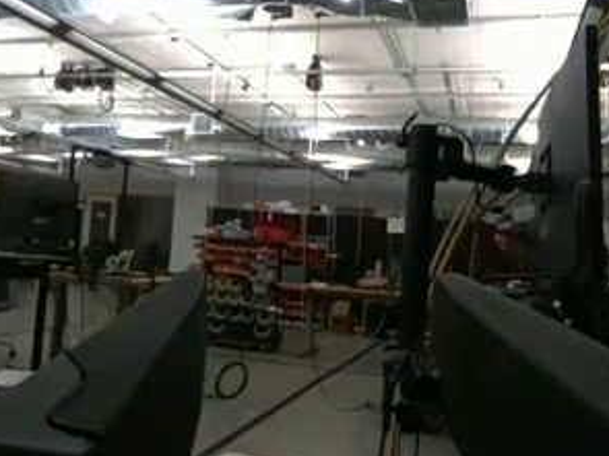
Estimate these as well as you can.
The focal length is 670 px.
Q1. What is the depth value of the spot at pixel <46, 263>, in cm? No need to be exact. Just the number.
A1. 401

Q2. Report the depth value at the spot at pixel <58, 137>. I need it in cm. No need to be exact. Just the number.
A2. 481

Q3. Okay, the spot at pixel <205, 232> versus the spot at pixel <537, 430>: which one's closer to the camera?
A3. spot at pixel <537, 430>

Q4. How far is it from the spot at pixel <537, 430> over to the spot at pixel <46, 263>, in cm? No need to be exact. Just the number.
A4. 425

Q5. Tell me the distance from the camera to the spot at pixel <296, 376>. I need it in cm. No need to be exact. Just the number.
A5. 415

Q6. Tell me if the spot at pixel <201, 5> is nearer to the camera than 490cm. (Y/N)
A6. Y

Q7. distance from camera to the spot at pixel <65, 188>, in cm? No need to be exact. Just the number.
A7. 424

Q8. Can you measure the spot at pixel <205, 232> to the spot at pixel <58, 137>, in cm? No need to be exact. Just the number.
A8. 131

